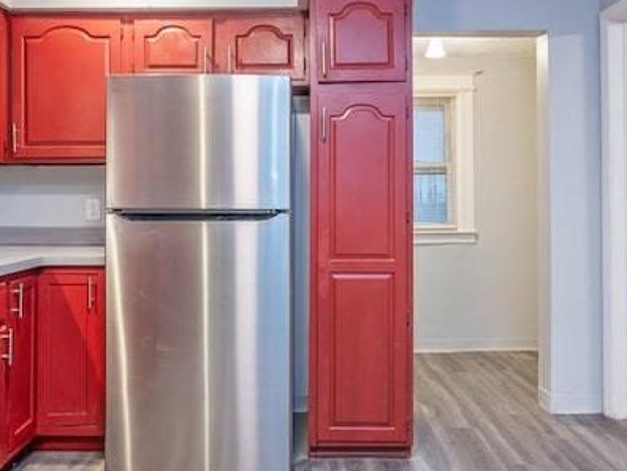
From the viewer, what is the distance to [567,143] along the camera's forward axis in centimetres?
311

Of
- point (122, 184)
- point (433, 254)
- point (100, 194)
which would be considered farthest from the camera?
point (433, 254)

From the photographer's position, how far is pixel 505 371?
399 centimetres

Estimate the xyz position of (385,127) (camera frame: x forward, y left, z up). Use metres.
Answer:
(2.55, -0.31, 0.47)

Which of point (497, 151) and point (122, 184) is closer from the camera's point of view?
point (122, 184)

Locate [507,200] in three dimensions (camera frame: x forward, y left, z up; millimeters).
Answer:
(4611, -1524, 273)

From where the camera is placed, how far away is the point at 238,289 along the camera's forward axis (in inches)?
89.3

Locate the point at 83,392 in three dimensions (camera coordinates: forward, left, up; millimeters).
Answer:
(2500, 997, -678)

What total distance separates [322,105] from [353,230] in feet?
1.84

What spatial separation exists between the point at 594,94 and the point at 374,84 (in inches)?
52.8

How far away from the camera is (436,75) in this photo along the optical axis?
455cm

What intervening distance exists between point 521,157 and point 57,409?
3.72 m

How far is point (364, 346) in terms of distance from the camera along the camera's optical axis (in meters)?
2.54

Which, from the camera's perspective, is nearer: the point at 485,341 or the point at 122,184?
the point at 122,184

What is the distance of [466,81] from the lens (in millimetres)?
4548

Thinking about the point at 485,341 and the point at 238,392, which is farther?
the point at 485,341

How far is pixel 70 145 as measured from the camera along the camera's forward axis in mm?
2751

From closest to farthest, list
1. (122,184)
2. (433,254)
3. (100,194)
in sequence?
(122,184), (100,194), (433,254)

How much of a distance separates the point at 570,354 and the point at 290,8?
227 centimetres

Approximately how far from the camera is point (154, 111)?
2.24 metres

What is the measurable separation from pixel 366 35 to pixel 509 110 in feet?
8.01

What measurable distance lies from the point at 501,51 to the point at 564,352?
2.45m

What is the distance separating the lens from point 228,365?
2.27 metres
